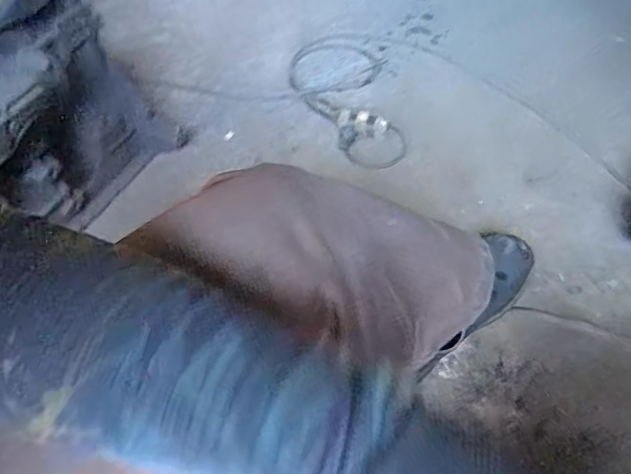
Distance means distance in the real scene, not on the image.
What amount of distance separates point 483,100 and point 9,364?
962mm

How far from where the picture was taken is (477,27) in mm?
1149

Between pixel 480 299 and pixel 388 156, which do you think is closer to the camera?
pixel 480 299

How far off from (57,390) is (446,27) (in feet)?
3.715

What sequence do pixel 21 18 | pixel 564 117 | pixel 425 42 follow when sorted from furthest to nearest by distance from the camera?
pixel 425 42 > pixel 564 117 > pixel 21 18

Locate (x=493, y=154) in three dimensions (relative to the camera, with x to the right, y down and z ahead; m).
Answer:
(0.309, -0.143, 0.942)

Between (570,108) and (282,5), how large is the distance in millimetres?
642

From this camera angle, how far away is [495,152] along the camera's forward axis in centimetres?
94.3

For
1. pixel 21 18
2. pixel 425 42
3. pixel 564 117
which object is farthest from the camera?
pixel 425 42

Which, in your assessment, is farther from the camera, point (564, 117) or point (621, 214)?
point (564, 117)

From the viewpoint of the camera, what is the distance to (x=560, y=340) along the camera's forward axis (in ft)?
2.453

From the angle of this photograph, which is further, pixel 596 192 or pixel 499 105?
pixel 499 105

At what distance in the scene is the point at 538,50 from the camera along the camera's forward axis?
43.75 inches

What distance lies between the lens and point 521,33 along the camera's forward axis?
1.142 m

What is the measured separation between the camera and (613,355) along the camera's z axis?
2.400 ft

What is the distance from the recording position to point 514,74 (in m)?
1.059

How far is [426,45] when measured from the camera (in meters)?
1.122

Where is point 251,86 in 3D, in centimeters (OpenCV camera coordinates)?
(-12.7, -30.1, 108.9)

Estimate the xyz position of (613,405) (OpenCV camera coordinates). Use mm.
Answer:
(380, 215, 694)

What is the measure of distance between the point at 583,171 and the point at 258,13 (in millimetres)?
750

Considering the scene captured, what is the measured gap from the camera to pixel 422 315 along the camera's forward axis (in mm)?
523

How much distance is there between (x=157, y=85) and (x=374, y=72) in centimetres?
45.2

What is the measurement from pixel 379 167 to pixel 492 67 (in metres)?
0.344
